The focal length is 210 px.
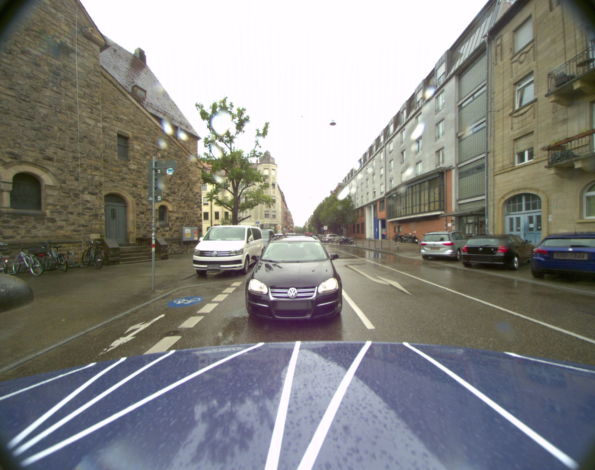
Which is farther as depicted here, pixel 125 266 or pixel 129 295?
pixel 125 266

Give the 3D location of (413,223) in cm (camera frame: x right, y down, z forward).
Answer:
(1419, -174, 2586)

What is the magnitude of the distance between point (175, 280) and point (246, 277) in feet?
7.97

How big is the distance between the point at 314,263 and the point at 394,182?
98.7 ft

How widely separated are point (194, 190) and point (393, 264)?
1473 cm

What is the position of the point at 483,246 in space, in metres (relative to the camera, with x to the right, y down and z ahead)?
(8.57, 0.41, 9.68)

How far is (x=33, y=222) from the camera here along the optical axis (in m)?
8.09

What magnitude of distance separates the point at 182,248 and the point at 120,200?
4.45m

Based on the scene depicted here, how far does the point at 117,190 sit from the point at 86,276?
5872mm

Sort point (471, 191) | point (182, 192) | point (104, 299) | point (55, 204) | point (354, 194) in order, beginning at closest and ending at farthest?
1. point (104, 299)
2. point (55, 204)
3. point (182, 192)
4. point (471, 191)
5. point (354, 194)

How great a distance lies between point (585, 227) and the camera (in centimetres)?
999

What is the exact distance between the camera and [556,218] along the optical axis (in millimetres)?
11127

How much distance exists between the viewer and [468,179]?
17.9 meters

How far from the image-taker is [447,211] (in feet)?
64.9

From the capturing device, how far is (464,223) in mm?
18858

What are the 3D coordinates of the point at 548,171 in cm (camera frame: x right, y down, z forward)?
(1270, -337, 1062)

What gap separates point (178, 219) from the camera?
14.6 m

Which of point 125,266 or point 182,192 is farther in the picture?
point 182,192

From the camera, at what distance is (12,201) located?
25.9 ft

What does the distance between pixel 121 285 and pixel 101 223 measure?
544 centimetres

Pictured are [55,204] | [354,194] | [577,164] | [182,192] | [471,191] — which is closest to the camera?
[55,204]

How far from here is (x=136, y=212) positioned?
40.2 feet

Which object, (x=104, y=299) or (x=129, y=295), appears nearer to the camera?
(x=104, y=299)
